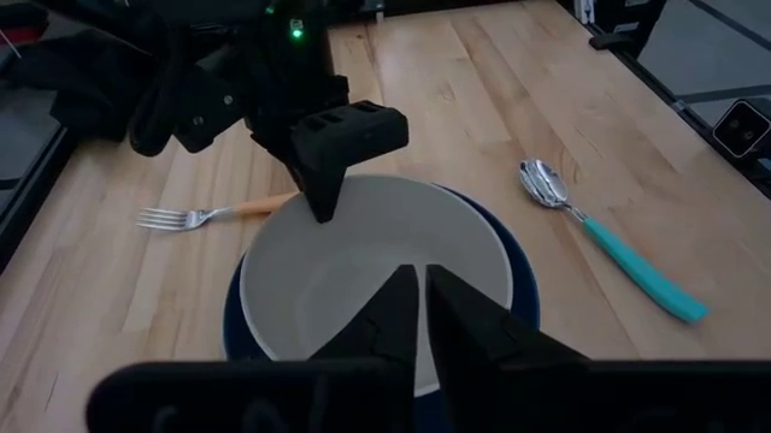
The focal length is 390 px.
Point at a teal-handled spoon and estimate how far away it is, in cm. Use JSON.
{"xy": [545, 185], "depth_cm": 36.2}
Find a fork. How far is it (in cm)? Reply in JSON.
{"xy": [157, 218], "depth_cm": 37.7}
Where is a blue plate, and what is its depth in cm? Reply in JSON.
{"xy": [239, 350], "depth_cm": 22.3}
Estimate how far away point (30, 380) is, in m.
0.266
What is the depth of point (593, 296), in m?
0.293
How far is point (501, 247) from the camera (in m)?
0.240
